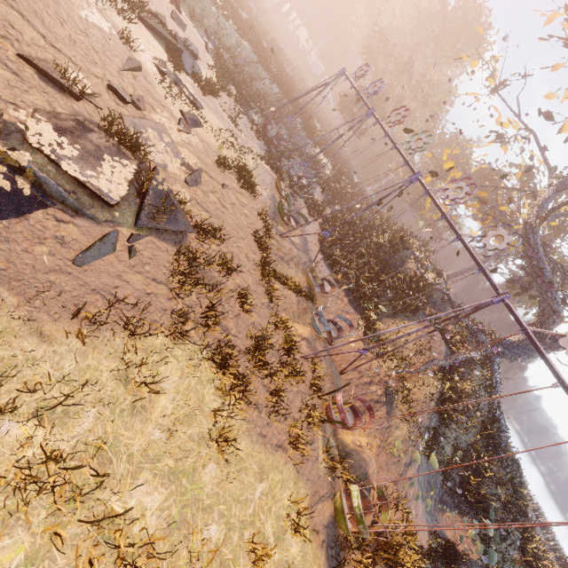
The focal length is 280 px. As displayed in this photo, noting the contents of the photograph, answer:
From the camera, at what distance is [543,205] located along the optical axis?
18.1 meters

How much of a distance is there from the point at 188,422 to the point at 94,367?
6.49 feet

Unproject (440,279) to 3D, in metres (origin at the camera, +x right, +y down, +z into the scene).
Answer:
(11.72, -0.37, 21.25)

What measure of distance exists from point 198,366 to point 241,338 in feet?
5.74

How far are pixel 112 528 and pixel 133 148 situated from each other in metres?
8.22

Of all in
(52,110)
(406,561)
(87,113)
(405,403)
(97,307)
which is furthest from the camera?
(405,403)

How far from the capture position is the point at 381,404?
12.9 meters

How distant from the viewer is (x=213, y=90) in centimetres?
1495

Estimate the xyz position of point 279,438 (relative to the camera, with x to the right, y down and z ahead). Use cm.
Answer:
(-12, 389, 714)

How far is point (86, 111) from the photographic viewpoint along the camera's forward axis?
23.1 ft

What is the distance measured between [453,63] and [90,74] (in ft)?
190

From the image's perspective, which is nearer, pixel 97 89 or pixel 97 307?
pixel 97 307

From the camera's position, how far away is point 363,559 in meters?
7.21

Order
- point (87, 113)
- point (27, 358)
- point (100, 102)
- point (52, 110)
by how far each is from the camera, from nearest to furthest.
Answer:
point (27, 358) < point (52, 110) < point (87, 113) < point (100, 102)

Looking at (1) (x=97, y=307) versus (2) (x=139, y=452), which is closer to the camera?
(2) (x=139, y=452)

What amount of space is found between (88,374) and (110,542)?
7.45 feet

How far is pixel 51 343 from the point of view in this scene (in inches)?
168

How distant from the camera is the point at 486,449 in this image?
1557 centimetres

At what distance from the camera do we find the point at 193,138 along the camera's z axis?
428 inches

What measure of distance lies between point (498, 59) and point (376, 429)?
83.2ft

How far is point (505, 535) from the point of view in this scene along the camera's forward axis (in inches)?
602

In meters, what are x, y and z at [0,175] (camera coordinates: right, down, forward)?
(-4.64, -1.78, 4.64)

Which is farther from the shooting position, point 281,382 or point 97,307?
point 281,382
